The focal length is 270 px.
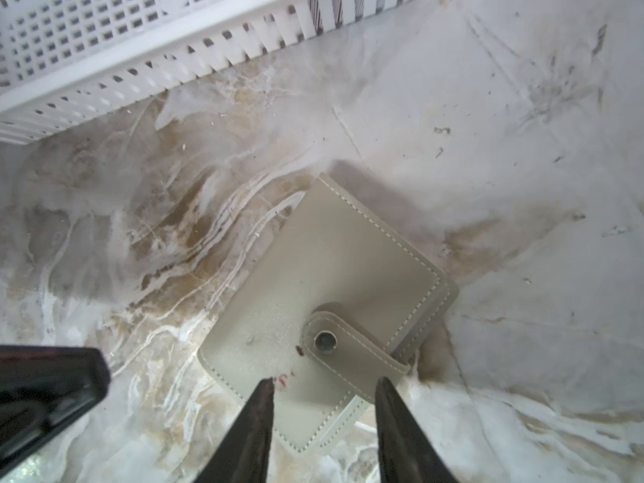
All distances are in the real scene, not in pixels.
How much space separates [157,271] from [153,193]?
0.041m

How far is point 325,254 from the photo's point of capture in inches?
4.82

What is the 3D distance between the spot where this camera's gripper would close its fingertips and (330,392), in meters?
0.031

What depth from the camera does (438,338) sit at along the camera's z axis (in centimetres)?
12.9

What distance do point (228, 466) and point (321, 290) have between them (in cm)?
6.9

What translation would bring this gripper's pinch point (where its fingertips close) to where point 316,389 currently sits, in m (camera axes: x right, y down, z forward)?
(-0.004, 0.013, 0.028)

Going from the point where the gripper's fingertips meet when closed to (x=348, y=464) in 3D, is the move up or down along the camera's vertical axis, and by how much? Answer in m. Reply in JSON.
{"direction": "down", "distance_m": 0.056}

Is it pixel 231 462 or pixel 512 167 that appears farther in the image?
pixel 512 167

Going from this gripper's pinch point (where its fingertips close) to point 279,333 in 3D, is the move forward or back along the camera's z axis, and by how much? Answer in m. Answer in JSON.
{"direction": "forward", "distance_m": 0.029}

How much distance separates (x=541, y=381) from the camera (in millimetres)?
122

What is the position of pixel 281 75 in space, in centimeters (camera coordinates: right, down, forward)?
(-2.1, -8.0, 13.9)

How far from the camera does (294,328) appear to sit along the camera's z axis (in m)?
0.123

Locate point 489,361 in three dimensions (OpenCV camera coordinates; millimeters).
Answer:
(78, 52, 125)

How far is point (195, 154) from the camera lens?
149 mm

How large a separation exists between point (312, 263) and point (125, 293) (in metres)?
0.118

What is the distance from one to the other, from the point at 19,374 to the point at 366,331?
0.360ft

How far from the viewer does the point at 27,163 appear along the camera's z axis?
0.170 meters

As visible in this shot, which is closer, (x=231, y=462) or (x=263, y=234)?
(x=231, y=462)

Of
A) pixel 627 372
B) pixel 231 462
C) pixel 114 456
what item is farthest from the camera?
pixel 114 456

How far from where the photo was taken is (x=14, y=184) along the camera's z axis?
0.172 metres

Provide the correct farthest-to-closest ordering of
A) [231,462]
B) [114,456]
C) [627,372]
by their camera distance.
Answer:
[114,456]
[627,372]
[231,462]

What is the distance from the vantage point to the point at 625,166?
114 millimetres

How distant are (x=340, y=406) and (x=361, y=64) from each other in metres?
0.152

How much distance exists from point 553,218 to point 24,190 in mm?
294

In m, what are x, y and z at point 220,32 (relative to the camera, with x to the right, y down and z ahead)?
(-0.040, -0.077, 0.106)

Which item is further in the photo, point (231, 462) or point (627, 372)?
point (627, 372)

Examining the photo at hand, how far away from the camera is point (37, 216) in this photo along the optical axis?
16.9 centimetres
